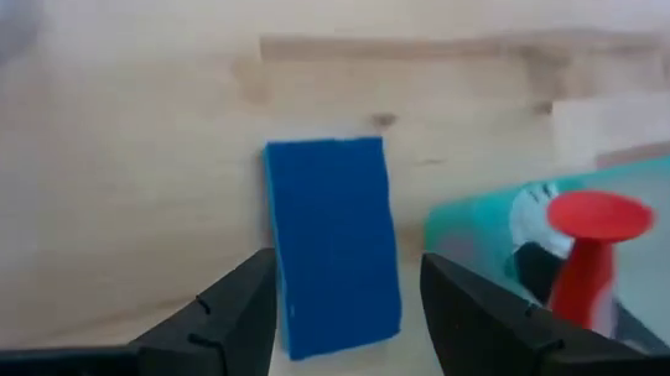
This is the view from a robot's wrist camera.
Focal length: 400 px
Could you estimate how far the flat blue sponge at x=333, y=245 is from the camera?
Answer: roughly 204mm
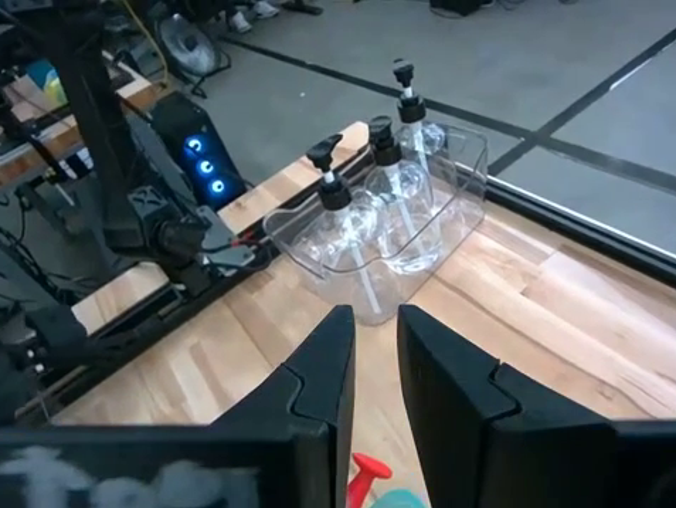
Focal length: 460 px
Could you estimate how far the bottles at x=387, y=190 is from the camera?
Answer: roughly 484mm
